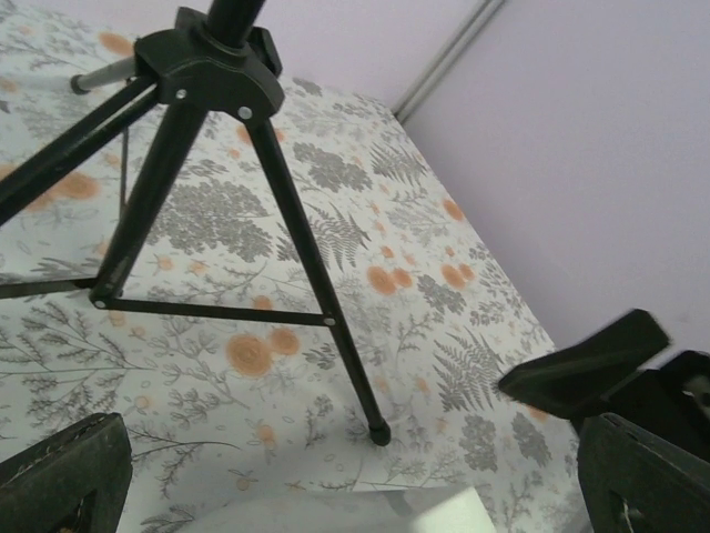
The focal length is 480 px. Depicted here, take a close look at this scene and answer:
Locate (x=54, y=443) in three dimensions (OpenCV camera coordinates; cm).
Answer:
(-4.9, 2.9, 7.6)

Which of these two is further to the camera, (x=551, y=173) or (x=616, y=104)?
(x=551, y=173)

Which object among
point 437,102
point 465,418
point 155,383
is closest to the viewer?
point 155,383

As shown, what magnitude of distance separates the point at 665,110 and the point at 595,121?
9.0 centimetres

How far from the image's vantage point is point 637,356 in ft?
0.663

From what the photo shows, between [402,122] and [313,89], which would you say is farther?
[402,122]

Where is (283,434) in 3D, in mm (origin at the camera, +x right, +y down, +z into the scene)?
(-56, 131, 373)

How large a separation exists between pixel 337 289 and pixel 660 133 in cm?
51.1

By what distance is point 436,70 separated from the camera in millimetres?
881

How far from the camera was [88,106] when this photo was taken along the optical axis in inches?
18.13

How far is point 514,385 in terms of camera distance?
19.2cm

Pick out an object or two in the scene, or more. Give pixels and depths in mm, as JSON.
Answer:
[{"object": "tripod leg", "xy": [312, 250], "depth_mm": 283}]

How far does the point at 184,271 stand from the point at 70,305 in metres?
0.097

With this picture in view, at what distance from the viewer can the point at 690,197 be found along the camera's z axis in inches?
25.48

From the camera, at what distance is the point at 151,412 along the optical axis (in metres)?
0.324

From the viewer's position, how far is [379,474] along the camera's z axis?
403 mm

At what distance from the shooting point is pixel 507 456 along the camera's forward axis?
510mm

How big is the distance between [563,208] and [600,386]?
0.601m
